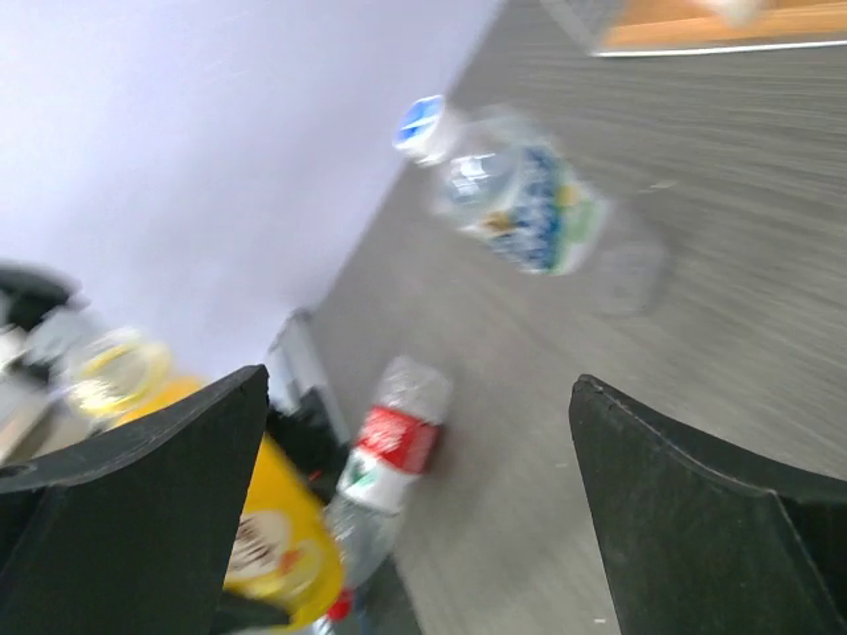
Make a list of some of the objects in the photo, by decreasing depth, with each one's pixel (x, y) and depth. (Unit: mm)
clear plastic bottle: [393, 446]; 429 mm
clear plastic bottle: [502, 181]; 266 mm

